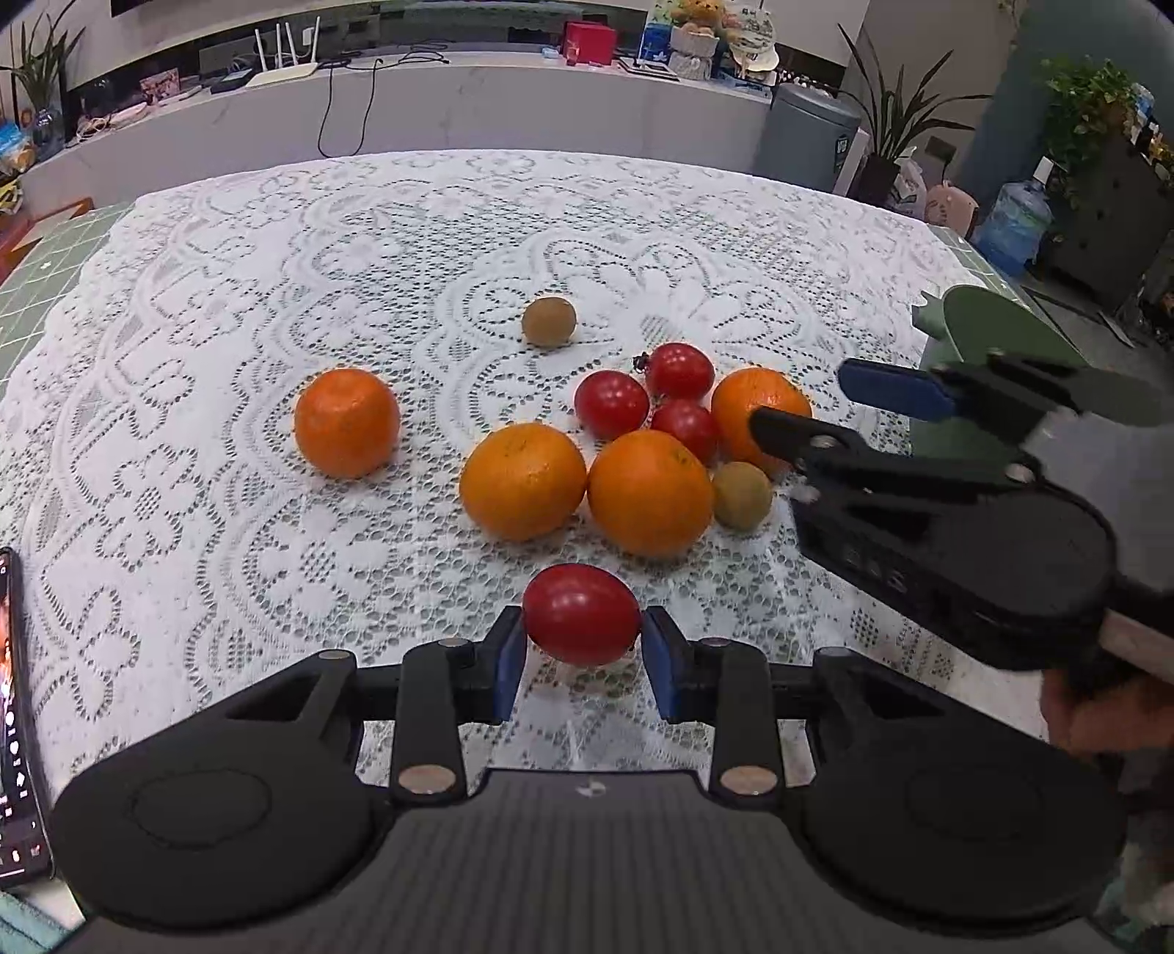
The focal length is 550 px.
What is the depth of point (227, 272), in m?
0.287
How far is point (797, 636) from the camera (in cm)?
20.1
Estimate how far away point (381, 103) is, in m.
1.098
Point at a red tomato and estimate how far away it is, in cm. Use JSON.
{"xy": [582, 615], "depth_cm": 14.0}
